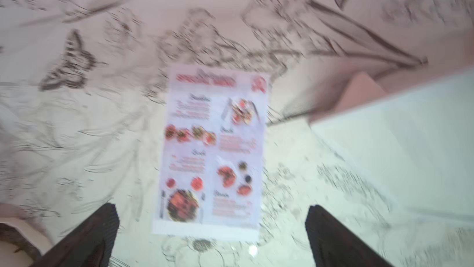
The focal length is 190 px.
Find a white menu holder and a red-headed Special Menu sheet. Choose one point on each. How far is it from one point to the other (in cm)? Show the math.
White menu holder: pixel (425, 151), depth ≈ 18.3 cm
Red-headed Special Menu sheet: pixel (213, 151), depth ≈ 26.1 cm
Offset in the image plane ≈ 20.2 cm
Depth offset = 26.1 - 18.3 = 7.8 cm
Total distance = sqrt(offset in the image plane^2 + depth offset^2) = sqrt(20.2^2 + 7.8^2) = 21.7 cm
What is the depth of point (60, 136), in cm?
25.7
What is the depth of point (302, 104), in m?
0.27
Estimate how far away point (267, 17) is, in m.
0.28
